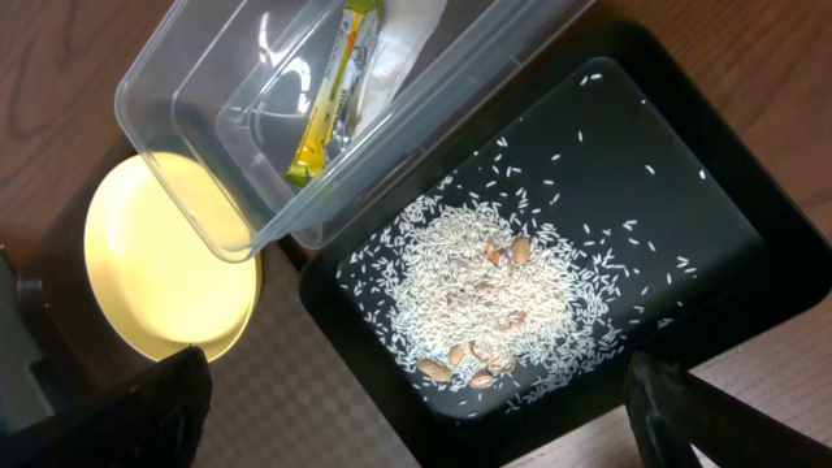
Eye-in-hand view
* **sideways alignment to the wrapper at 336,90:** left by 2 inches
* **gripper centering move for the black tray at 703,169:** right by 7 inches, then up by 0 inches
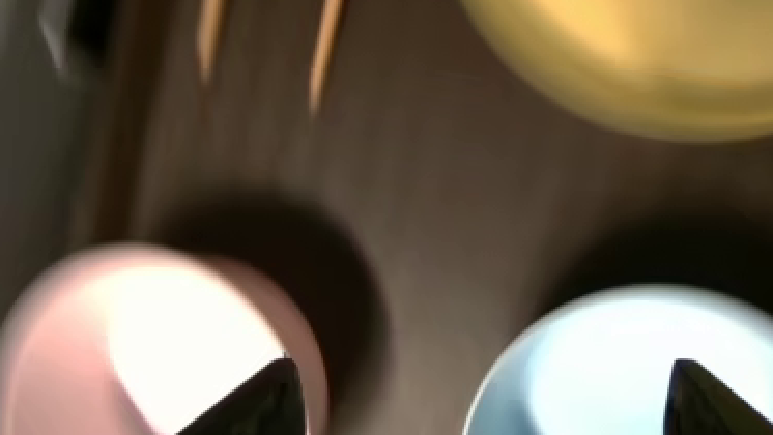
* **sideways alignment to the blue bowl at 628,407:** right by 2 inches
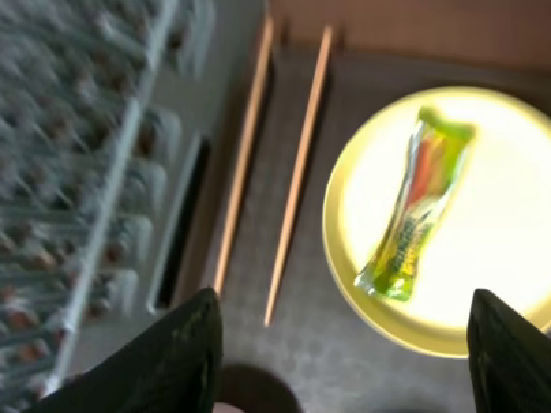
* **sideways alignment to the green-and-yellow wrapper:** right by 2 inches
